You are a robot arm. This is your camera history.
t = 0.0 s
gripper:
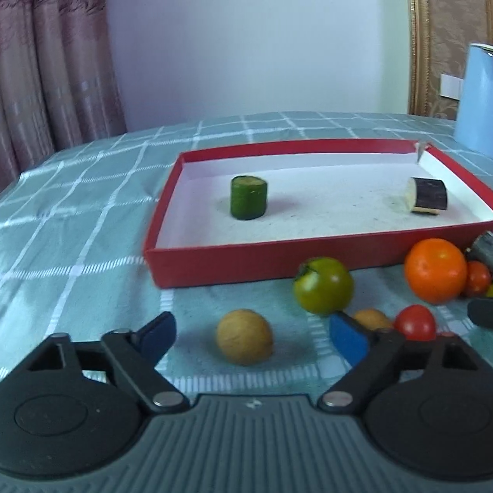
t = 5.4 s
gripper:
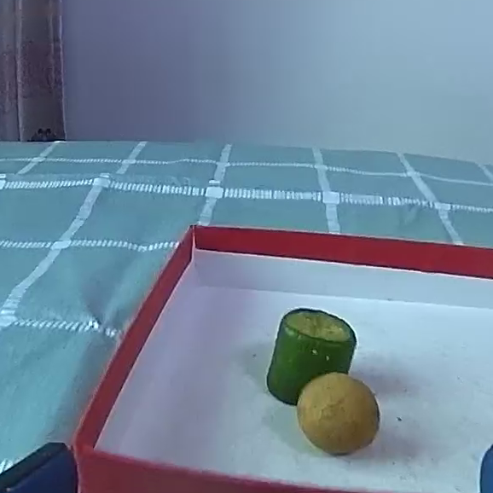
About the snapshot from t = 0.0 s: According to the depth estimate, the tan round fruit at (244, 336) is 13.2cm from the camera.
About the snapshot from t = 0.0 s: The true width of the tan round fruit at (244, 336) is 2.8cm.
